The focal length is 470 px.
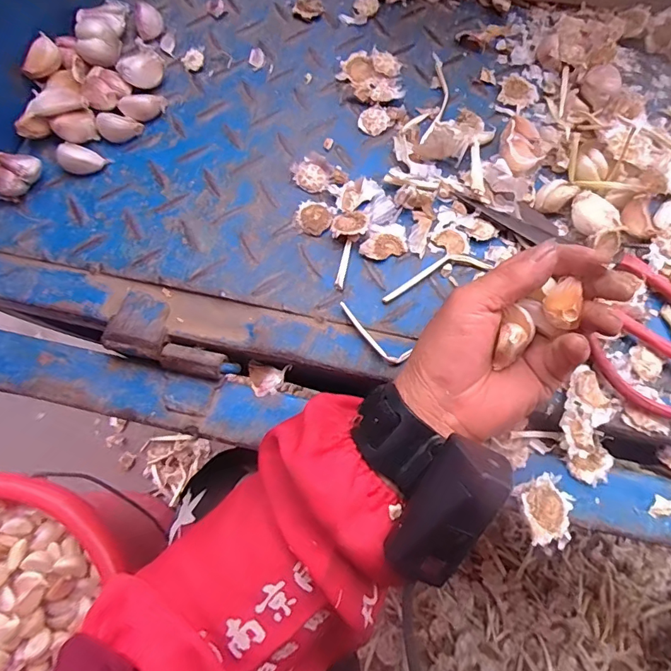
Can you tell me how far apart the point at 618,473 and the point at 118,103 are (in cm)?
44.3

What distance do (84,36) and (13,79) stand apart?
0.064 m

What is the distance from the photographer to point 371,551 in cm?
24.6

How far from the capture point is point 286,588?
0.266 m

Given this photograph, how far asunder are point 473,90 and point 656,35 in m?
0.153

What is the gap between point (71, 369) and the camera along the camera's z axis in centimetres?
34.5

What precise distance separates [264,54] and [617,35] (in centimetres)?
28.8

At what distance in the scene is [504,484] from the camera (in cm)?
20.6

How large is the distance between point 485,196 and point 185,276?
0.215 m

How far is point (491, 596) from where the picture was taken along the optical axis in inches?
25.29

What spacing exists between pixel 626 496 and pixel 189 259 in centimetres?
32.2

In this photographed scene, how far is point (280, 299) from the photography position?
31.7 cm

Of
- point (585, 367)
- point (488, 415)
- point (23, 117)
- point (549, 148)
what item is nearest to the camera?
point (488, 415)

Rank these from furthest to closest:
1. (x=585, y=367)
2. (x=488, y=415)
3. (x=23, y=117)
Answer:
(x=23, y=117) → (x=585, y=367) → (x=488, y=415)

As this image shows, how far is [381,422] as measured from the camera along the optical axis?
25.2 cm

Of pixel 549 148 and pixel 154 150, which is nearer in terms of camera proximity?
pixel 549 148

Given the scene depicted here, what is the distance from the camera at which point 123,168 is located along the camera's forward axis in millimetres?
357

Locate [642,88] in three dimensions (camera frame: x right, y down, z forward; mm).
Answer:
(243, -195, 334)

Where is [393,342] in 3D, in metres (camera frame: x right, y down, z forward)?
(0.038, 0.003, 0.304)

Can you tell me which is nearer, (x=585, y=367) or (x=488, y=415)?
(x=488, y=415)

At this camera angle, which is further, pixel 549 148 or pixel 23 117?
pixel 23 117

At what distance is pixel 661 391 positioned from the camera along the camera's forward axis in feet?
0.918

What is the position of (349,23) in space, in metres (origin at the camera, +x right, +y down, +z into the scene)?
(0.012, -0.266, 0.371)
